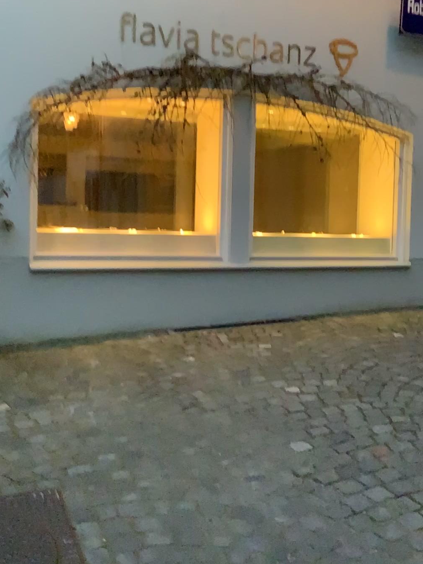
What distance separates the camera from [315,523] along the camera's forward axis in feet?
7.88

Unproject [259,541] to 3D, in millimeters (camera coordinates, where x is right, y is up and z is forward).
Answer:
(159, -861, 2289)

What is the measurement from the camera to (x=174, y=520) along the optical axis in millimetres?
2416

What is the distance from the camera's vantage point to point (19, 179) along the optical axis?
464 centimetres

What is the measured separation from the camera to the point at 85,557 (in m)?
2.20

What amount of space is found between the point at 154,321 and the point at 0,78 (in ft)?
6.59

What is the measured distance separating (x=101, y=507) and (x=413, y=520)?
3.66 ft

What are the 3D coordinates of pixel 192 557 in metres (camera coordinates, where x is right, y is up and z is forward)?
(-0.06, -0.88, 2.20)

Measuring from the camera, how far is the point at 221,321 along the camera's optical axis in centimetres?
502

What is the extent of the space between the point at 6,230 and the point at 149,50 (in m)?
1.65

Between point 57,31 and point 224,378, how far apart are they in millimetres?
2665

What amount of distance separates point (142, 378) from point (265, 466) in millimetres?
1250

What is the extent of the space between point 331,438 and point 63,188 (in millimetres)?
2824

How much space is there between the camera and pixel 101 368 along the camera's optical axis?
405 centimetres

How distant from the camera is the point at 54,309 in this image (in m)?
4.81

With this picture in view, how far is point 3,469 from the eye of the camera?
2.78m

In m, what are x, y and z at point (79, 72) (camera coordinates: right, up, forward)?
(-0.94, 1.48, 4.66)

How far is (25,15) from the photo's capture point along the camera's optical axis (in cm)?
449
